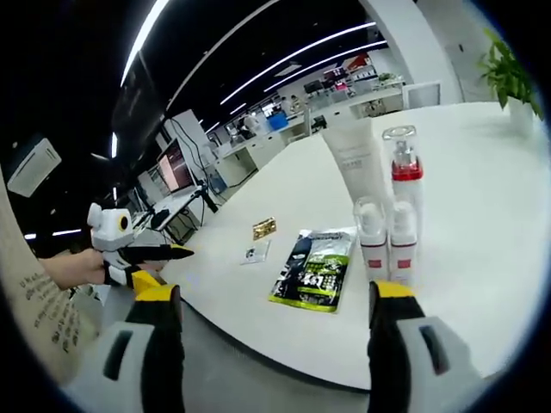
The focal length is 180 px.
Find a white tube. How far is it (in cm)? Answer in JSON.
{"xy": [355, 163], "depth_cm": 18.1}
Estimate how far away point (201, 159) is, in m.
4.021
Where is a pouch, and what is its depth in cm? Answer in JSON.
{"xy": [317, 269], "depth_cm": 26.4}
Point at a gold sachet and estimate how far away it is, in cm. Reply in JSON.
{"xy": [263, 227], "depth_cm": 46.6}
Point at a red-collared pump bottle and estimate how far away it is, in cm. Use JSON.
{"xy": [405, 181], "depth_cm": 14.9}
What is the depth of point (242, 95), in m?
4.998
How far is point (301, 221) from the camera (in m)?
0.405
